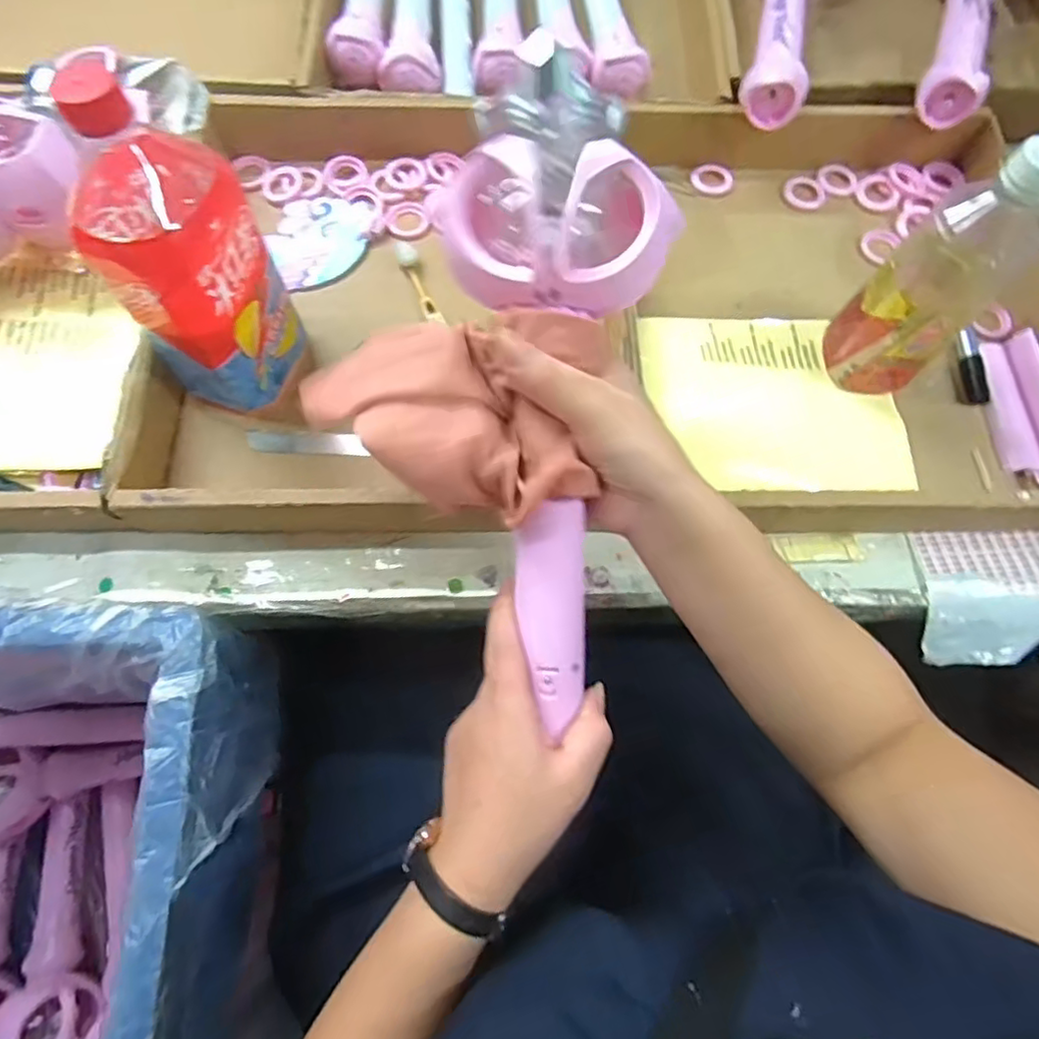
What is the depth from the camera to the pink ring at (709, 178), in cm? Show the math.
Opposite edges: (689, 180), (734, 180)
Real span parallel to the image plane ≈ 4.1 cm
Apparent span = 734 - 689 = 45 px
Focal length ≈ 620 px
Depth = focal length · real span / apparent span = 620 · 4.1 / 45 = 56.5 cm
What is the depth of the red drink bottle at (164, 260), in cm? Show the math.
Opposite edges: (52, 80), (297, 389)
Real span parallel to the image plane ≈ 24.6 cm
Apparent span = √((297 - 52)² + (389 - 80)²) = 394 px
Depth = focal length · real span / apparent span = 620 · 24.6 / 394 = 38.7 cm
